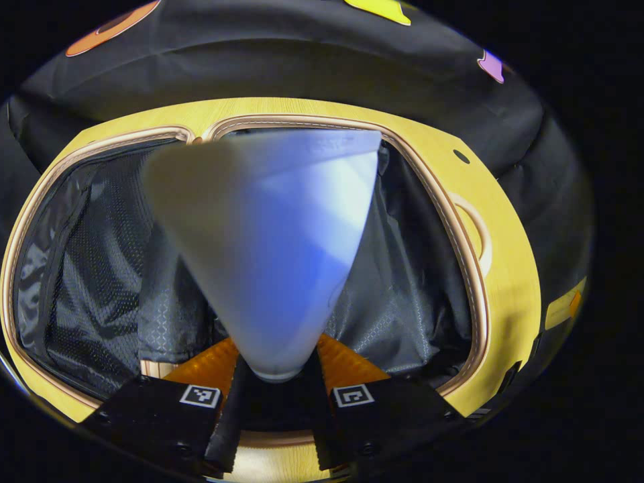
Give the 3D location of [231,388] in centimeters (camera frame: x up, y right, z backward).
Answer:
(-7.3, -3.5, -6.6)

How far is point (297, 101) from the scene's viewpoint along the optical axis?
1.190 ft

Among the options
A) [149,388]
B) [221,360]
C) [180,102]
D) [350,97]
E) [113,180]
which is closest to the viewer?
[149,388]

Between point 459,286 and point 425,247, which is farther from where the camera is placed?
point 425,247

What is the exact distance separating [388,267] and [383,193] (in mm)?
98

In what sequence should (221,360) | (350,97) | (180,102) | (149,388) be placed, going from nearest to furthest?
(149,388)
(221,360)
(180,102)
(350,97)

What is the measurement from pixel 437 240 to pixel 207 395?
213mm

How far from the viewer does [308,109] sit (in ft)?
1.16

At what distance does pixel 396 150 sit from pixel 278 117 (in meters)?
0.14

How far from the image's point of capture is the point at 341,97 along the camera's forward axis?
382 millimetres

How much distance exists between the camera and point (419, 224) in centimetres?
20.4

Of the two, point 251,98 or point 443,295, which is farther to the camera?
point 251,98

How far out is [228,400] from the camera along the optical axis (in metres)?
0.06

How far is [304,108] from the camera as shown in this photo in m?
0.35

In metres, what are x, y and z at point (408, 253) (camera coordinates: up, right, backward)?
(-0.014, 0.090, -0.209)

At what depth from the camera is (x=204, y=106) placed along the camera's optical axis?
0.981 feet

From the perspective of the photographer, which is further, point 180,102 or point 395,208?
point 180,102

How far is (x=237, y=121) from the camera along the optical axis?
0.18m

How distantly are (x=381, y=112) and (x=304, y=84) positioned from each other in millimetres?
205

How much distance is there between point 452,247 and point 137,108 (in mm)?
624

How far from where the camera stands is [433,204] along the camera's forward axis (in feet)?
0.63

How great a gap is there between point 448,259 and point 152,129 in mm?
348

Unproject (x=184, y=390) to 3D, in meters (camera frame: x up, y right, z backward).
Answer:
(-0.067, -0.049, -0.050)
